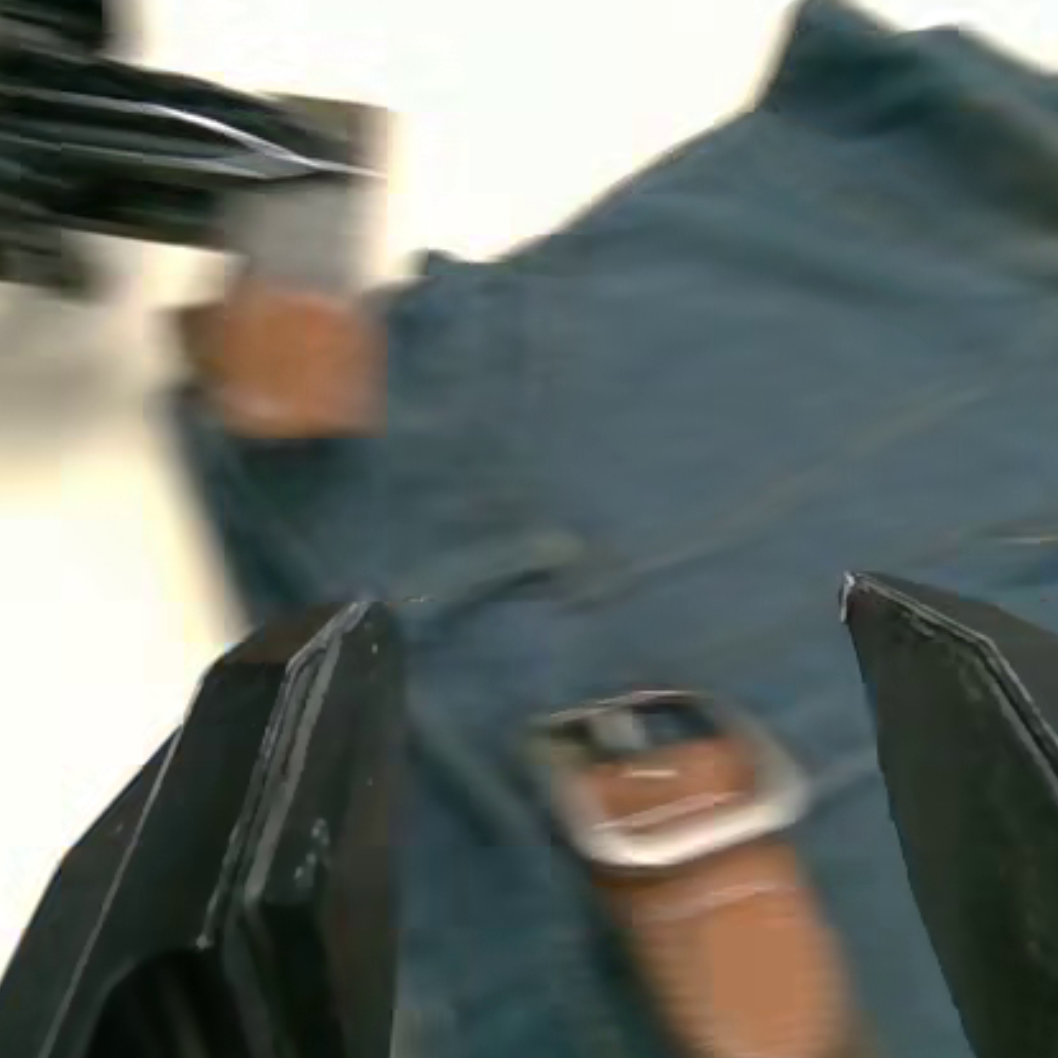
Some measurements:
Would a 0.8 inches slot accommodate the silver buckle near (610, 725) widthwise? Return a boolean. false
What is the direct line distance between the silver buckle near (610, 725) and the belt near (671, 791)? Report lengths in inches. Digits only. 0.8
